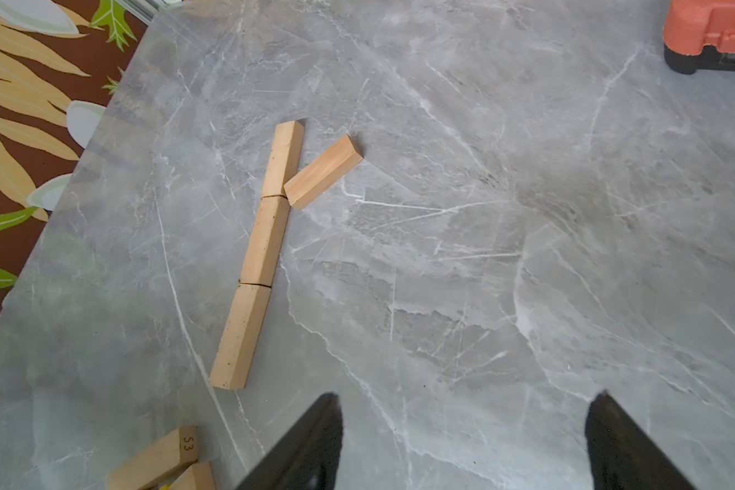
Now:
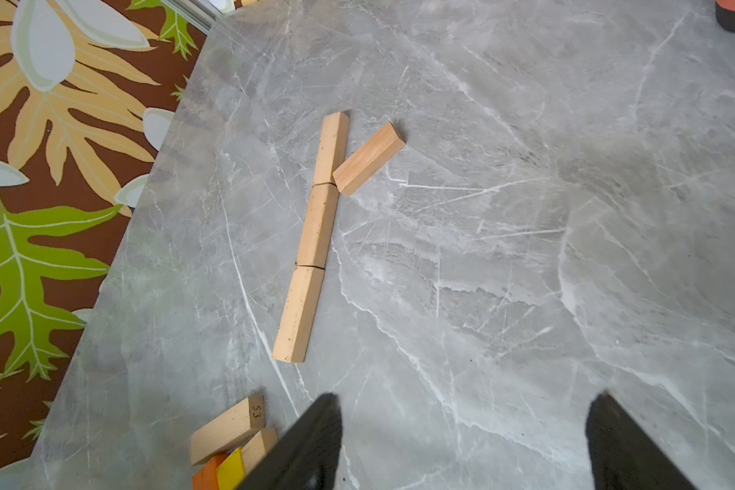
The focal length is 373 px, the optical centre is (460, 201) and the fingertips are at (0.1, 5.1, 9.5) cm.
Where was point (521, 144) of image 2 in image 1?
[480, 165]
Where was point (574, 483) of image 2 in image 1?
out of view
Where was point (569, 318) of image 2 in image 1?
[523, 343]
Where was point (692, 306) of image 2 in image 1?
[638, 332]
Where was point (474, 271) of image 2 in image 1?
[430, 293]
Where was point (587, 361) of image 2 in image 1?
[540, 387]
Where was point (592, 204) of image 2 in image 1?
[547, 229]
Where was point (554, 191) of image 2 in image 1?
[511, 215]
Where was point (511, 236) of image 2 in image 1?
[468, 258]
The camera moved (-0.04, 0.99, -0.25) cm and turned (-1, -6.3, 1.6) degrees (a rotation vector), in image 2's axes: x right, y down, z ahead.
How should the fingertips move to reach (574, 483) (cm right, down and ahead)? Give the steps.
In image 1: out of view, so can't triangulate
Depth ≈ 20.9 cm
Right of the camera ≈ 6.4 cm
Down from the camera ≈ 14.7 cm
Offset = (right, down, depth) - fingertips = (6.4, 14.7, 20.9) - (0.1, 5.1, 9.5) = (6.3, 9.6, 11.4) cm
Between the fingers? no
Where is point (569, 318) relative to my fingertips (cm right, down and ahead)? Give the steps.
In image 1: (523, 343)
Lens distortion: small, but non-square pixels can throw off triangulation
Depth ≈ 23.8 cm
Right of the camera ≈ 6.9 cm
Down from the camera ≈ 7.0 cm
Offset = (right, down, depth) - fingertips = (6.9, 7.0, 23.8) - (0.1, 5.1, 9.5) = (6.8, 1.9, 14.3) cm
Between the fingers? no
